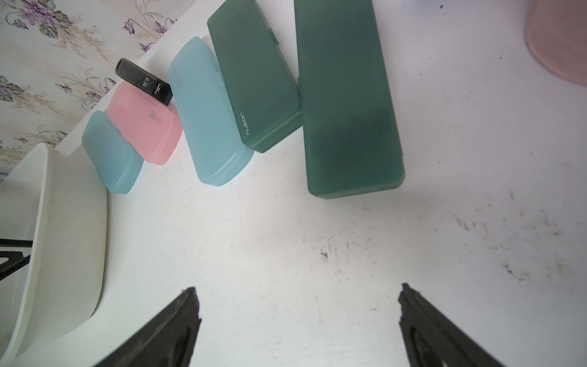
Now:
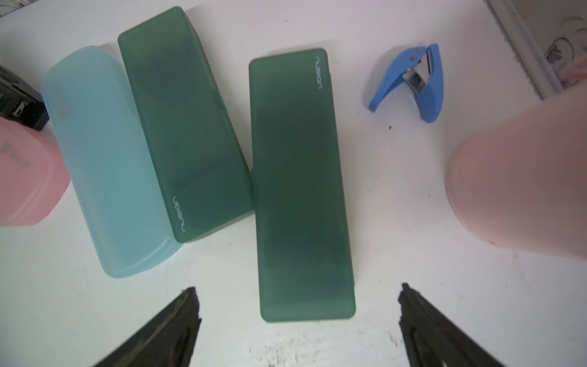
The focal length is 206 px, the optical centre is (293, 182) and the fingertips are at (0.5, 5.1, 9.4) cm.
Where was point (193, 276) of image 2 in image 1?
[258, 184]
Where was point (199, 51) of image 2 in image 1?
[257, 7]
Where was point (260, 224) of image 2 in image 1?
[306, 119]
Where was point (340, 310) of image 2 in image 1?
[386, 174]
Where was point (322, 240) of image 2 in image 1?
[364, 117]
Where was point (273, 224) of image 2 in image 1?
[317, 115]
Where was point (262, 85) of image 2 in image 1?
[305, 8]
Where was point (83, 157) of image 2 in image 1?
[188, 108]
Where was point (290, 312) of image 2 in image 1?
[335, 185]
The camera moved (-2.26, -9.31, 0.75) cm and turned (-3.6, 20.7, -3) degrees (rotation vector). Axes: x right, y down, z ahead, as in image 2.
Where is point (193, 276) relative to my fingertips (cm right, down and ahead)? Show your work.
In image 1: (258, 184)
Lens distortion: small
Corrected for the turn = (258, 184) rotated by (3.6, -20.7, 3) degrees = (173, 166)
Shift in y = 166 − 276 = -110 px
Pixels from centre = 166 − 182 = -16 px
Depth = (focal length × move down − pixels from centre × move ahead) / shift = (206 × (-9.31) − (-16) × 0.75) / (-110) = (-1917.86 − (-12)) / (-110) = -1905.86 / (-110) = 17.3 cm
Right of the camera ≈ -8.5 cm
Down from the camera ≈ 7.5 cm
From the fingertips = (right, down, depth) − fingertips = (-8.5, 7.5, 17.3) − (0.5, 5.1, 9.4) = (-9.0, 2.4, 7.9) cm
Would the fingertips close on that exact spot? no
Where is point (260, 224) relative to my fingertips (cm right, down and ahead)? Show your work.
In image 1: (306, 119)
Lens distortion: small
Corrected for the turn = (306, 119) rotated by (3.6, -20.7, 3) degrees = (233, 100)
Shift in y = 100 − 224 = -124 px
Pixels from centre = 100 − 182 = -82 px
Depth = (focal length × move down − pixels from centre × move ahead) / shift = (206 × (-9.31) − (-82) × 0.75) / (-124) = (-1917.86 − (-61.5)) / (-124) = -1856.36 / (-124) = 15.0 cm
Right of the camera ≈ -2.4 cm
Down from the camera ≈ 2.8 cm
From the fingertips = (right, down, depth) − fingertips = (-2.4, 2.8, 15.0) − (0.5, 5.1, 9.4) = (-2.9, -2.3, 5.6) cm
Would the fingertips close on that exact spot? no
